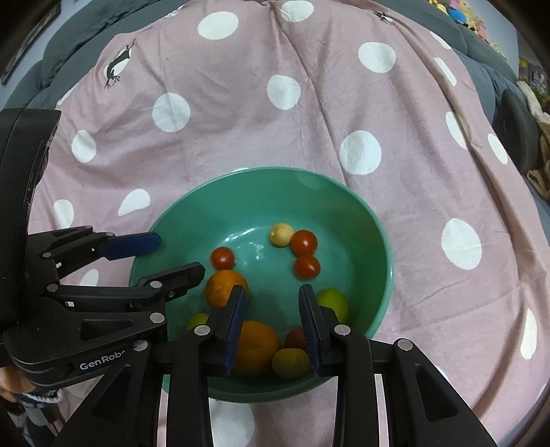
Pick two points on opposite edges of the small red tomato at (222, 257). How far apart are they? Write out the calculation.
Actual size ≈ 2.6 cm
Opposite edges: (210, 259), (234, 257)
Apparent size = √((234 - 210)² + (259 - 257)²) = 24 px
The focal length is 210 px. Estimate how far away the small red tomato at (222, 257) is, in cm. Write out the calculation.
Depth = focal length × actual size / apparent size = 210 × 2.6 / 24 = 22.8 cm
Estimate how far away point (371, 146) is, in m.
0.263
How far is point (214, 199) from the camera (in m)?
0.219
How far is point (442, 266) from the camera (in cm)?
18.8
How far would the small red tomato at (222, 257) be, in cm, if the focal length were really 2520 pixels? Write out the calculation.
Depth = focal length × actual size / apparent size = 2520 × 2.6 / 24 = 273.0 cm
